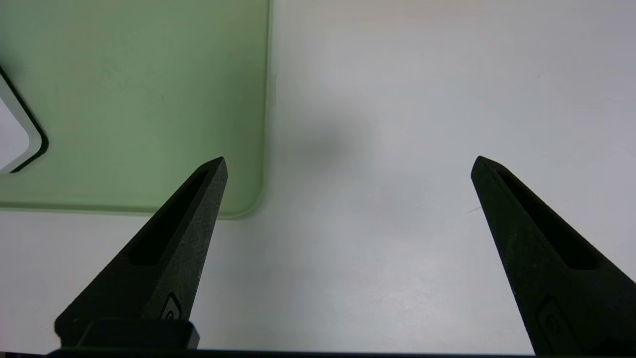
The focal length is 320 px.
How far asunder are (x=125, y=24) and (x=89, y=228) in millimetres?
207

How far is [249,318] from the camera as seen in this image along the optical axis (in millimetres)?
305

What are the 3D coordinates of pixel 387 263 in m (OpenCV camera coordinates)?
(0.062, 0.077, 0.300)

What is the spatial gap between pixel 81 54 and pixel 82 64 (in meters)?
0.011

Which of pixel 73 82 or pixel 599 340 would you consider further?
pixel 73 82

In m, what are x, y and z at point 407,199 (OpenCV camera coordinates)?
(0.081, 0.017, 0.302)

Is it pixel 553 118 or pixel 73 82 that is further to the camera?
pixel 73 82

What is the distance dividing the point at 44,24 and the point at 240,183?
0.858 feet

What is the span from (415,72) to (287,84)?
0.123 m

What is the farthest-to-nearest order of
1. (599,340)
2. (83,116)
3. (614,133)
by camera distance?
(83,116) → (614,133) → (599,340)

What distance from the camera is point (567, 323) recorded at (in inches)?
2.65

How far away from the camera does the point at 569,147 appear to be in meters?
0.296

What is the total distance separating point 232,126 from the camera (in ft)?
1.023

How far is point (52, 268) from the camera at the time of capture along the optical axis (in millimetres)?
317

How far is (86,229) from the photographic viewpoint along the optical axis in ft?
1.040

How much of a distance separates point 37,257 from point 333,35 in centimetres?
36.7

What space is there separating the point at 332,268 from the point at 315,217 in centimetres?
5.0

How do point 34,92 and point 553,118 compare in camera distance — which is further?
point 34,92

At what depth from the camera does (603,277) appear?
6.7 centimetres

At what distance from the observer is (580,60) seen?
29.9 cm

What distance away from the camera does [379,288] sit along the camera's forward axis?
30.0cm

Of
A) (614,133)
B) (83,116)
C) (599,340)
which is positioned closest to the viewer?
(599,340)

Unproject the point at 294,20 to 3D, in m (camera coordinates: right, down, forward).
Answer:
(-0.026, -0.157, 0.315)
